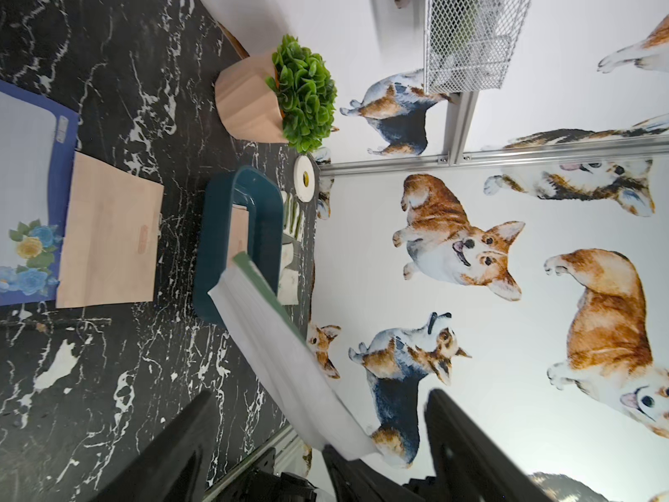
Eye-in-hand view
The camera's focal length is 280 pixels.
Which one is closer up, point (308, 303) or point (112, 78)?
Point (112, 78)

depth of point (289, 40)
388 millimeters

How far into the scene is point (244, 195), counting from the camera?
509 millimeters

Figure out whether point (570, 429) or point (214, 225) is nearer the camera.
Point (214, 225)

